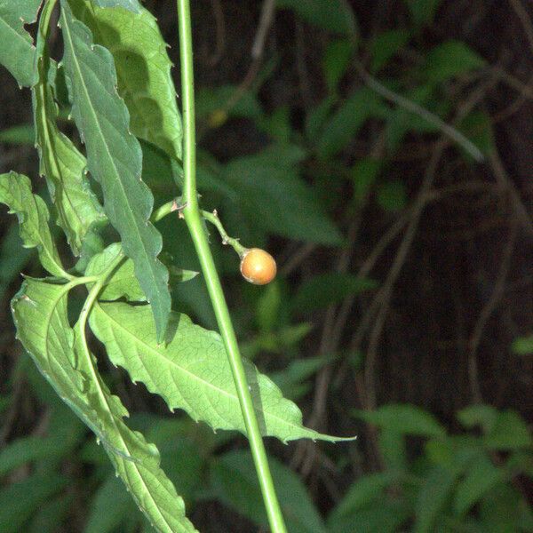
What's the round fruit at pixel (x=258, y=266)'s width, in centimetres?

1.0 centimeters

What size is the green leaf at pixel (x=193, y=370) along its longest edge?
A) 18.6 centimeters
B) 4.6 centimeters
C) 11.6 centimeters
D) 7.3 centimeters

D

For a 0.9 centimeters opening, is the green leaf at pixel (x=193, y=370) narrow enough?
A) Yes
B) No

B

